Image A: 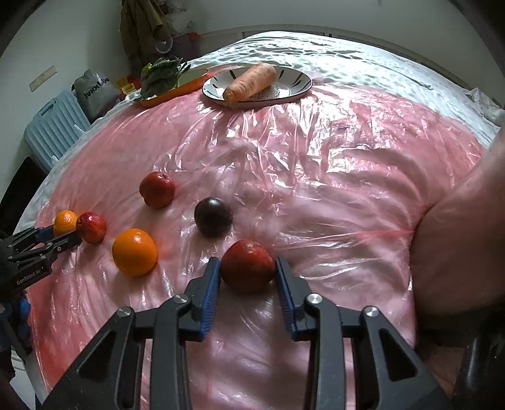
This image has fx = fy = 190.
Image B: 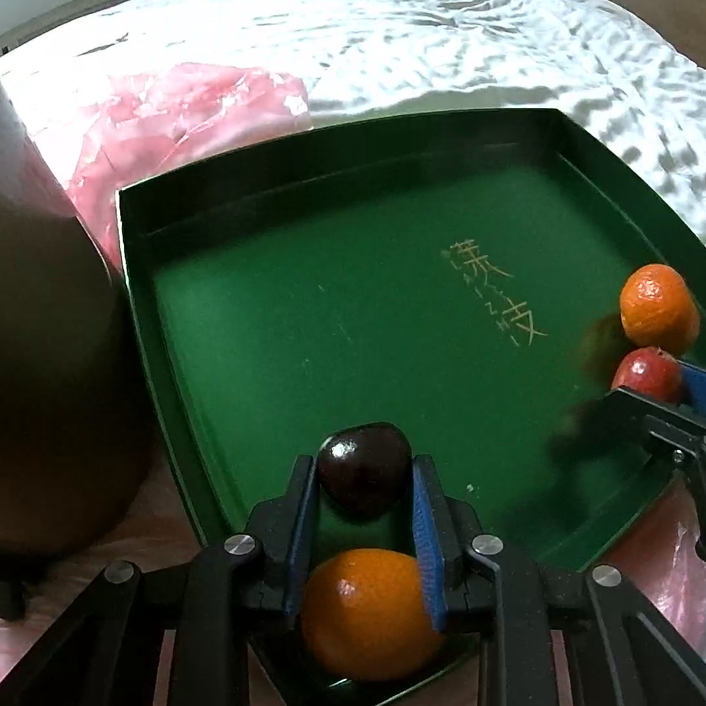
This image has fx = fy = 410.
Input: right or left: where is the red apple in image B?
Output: right
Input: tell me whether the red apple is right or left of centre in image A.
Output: left
